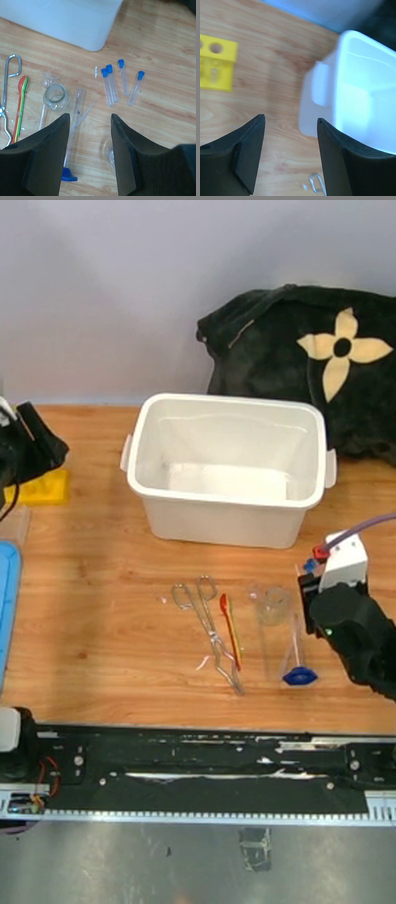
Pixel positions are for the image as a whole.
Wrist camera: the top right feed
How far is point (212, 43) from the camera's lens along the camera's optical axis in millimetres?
273

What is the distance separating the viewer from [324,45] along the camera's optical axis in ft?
1.697

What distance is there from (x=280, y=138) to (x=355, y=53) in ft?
0.873

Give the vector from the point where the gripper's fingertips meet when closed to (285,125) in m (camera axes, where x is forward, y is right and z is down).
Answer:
(0.257, -0.024, 0.050)

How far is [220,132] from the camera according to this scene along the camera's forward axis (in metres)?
0.334

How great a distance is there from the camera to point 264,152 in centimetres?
36.9

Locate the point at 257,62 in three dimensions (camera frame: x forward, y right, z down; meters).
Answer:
(0.401, -0.103, -0.089)

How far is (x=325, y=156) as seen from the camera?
0.355 feet

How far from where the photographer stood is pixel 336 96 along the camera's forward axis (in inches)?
10.50

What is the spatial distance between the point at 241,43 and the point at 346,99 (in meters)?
0.347

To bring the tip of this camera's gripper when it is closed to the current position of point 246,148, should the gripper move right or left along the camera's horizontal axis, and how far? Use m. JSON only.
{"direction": "left", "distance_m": 0.022}

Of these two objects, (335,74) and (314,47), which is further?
(314,47)

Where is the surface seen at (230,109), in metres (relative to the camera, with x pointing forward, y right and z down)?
(0.352, -0.151, 0.025)

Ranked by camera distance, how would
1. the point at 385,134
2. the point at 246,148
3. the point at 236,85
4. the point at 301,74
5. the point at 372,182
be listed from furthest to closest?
the point at 385,134 → the point at 301,74 → the point at 236,85 → the point at 246,148 → the point at 372,182

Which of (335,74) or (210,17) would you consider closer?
(335,74)

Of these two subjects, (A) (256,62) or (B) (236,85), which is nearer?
(B) (236,85)

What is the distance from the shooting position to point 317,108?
0.336 m

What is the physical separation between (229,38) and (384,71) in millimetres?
404

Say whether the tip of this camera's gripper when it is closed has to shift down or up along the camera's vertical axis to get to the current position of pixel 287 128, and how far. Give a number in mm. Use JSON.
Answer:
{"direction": "down", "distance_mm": 58}

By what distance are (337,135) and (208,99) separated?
1.051ft

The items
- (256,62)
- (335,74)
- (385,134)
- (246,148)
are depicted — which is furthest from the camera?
(385,134)

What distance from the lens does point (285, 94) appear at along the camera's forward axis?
1.384 ft

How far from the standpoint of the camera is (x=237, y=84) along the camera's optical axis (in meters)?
0.369

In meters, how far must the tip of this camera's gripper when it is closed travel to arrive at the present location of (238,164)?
0.078

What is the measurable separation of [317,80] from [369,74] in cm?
22.0

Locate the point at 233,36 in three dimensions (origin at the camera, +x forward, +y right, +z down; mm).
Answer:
(383, -160, -152)

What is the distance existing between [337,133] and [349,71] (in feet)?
1.224
